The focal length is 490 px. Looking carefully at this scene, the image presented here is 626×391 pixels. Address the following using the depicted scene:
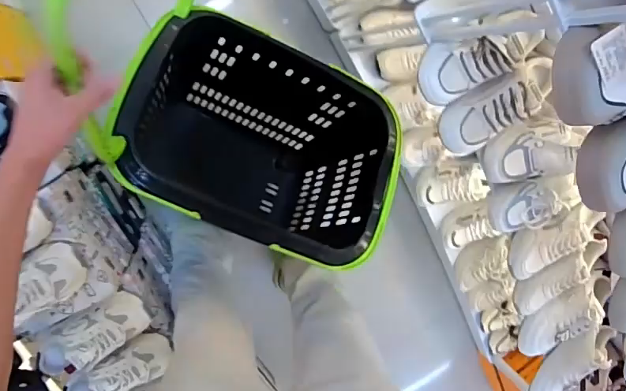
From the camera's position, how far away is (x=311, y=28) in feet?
4.052

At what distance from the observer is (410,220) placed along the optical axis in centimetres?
137.3

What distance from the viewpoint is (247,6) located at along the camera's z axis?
1.258 meters

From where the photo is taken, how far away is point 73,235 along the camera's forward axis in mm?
702

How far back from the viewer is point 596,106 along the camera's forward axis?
404 millimetres

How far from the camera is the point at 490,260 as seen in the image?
130.8 cm

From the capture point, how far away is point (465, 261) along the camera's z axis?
1353 mm

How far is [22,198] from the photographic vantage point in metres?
0.347

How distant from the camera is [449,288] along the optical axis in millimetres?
1464
